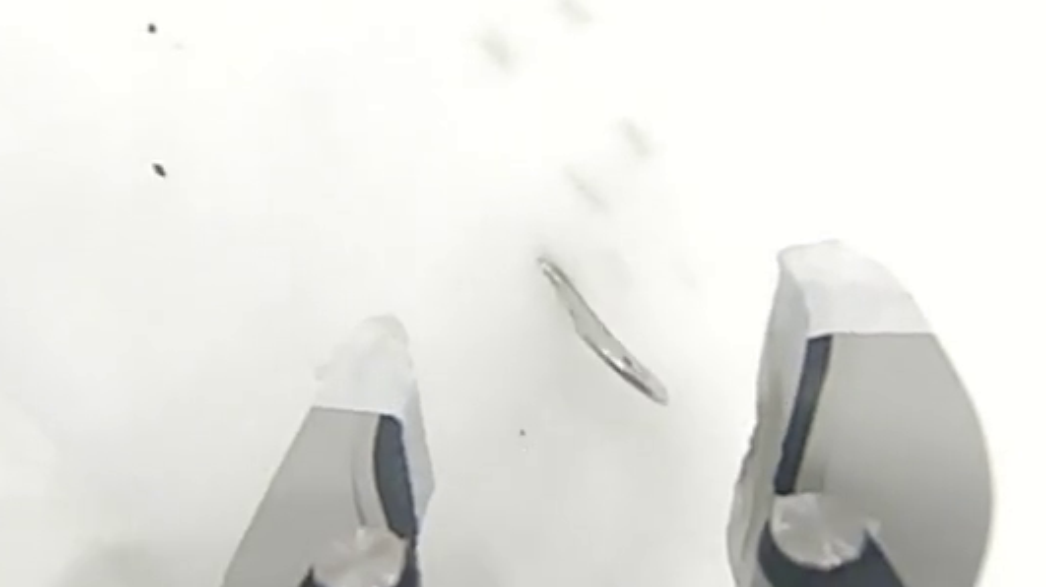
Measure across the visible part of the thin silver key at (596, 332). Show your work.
Real size ≈ 3.1 cm
Edges: (538, 263), (656, 403)
Size in pixels = √((656 − 538)² + (403 − 263)²) = 183 px
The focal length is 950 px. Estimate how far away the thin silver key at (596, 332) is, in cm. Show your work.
Depth = focal length × real size ÷ size in pixels = 950 × 3.1 ÷ 183 = 16.1 cm
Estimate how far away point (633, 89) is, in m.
0.172
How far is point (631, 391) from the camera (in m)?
0.159
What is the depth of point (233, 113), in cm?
15.8
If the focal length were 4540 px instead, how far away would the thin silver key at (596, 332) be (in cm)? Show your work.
Depth = focal length × real size ÷ size in pixels = 4540 × 3.1 ÷ 183 = 76.9 cm
